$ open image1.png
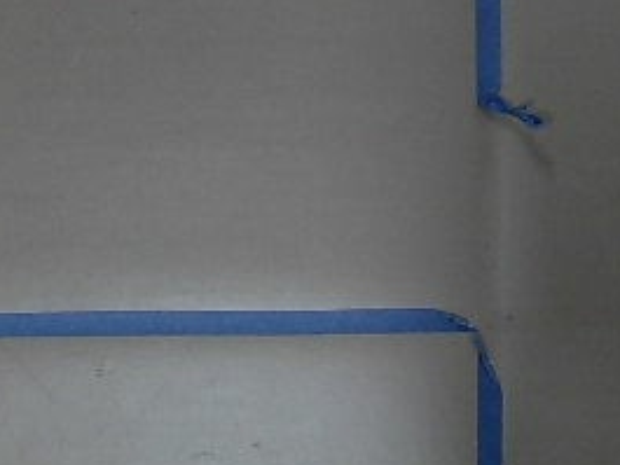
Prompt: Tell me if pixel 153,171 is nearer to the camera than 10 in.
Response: no

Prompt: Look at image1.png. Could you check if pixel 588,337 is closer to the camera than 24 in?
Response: yes

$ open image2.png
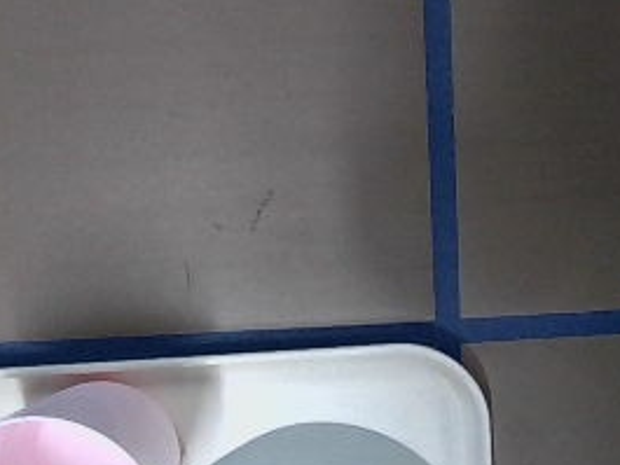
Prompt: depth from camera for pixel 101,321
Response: It's roughly 16.8 in from the lens.

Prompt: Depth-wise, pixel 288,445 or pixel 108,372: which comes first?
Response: Pixel 288,445 sits closer.

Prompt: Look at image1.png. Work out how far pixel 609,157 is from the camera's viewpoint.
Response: It's about 16.8 in away.

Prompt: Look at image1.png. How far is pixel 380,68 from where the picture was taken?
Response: Estimated at 17.2 in.

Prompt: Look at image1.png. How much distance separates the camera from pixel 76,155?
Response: Depth: 17.8 in.

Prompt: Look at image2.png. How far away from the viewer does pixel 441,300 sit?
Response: The depth is 16.5 in.

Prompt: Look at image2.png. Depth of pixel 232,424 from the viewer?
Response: Roughly 16.9 in from the viewpoint.

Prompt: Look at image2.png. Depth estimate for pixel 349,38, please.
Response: 16.0 in, roughly.

